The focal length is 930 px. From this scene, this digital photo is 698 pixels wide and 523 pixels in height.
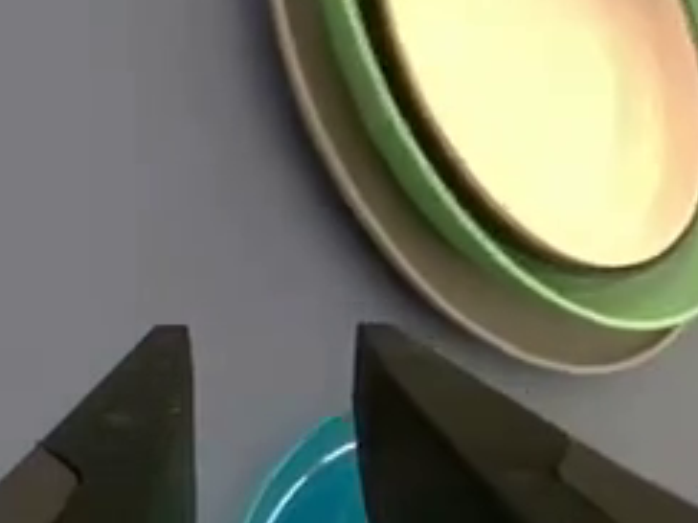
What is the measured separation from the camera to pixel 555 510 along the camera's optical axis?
0.223ft

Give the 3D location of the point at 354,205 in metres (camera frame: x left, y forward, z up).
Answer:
(-0.001, 0.318, 0.019)

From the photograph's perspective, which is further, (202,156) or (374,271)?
(374,271)

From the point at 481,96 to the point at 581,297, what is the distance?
8.4cm

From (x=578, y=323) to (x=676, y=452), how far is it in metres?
0.10

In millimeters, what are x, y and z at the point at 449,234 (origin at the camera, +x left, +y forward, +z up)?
(-32, 321, 9)

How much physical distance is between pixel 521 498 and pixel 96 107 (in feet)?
0.75

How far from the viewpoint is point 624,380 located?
1.380ft

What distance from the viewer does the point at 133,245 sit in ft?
0.88

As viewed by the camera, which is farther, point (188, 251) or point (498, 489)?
point (188, 251)

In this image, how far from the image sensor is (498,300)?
1.144ft

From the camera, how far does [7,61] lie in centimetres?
25.3

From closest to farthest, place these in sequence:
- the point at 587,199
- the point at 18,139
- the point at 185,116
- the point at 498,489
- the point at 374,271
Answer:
the point at 498,489 < the point at 18,139 < the point at 185,116 < the point at 374,271 < the point at 587,199

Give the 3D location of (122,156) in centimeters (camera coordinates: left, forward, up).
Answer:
(6.8, 27.2, 3.1)

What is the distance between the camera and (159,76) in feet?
0.95

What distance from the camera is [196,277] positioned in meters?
0.28

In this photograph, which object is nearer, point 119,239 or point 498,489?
point 498,489

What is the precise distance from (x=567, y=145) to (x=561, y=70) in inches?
1.41

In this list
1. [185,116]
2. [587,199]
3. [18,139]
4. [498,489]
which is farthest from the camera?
[587,199]

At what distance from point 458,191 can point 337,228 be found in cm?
4.2

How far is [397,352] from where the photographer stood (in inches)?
3.75

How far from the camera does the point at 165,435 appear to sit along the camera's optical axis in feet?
0.24

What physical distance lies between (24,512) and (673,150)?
409mm
